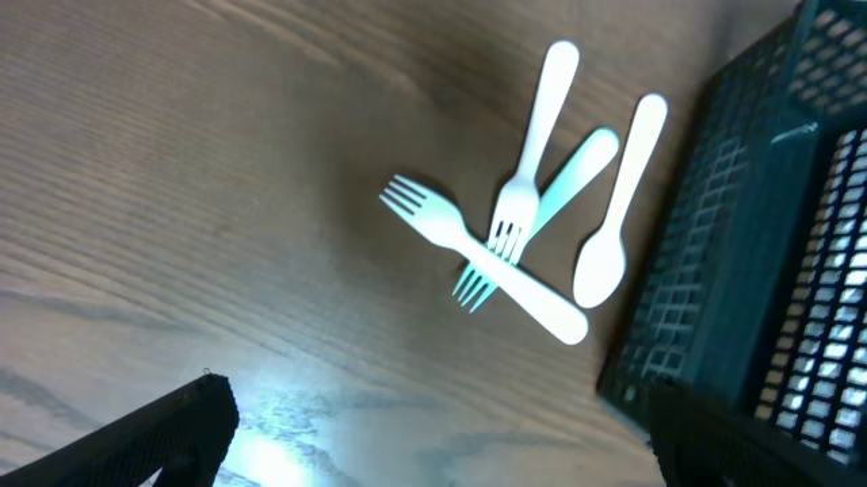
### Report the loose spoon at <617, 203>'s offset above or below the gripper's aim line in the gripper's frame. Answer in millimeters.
Down 36 millimeters.

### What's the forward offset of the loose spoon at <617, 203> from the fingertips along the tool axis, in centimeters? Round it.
22 centimeters.

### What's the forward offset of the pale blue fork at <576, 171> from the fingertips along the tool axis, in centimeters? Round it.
22 centimeters.

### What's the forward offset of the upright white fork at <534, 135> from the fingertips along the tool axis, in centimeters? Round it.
23 centimeters.

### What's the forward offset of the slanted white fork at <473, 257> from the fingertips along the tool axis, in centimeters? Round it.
18 centimeters.

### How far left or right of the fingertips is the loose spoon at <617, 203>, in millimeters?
Right 125 millimeters.

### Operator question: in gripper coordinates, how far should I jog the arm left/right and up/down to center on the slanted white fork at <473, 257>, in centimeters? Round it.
Right 2 centimeters and down 6 centimeters.

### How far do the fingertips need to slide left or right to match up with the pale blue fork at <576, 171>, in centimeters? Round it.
Right 9 centimeters.

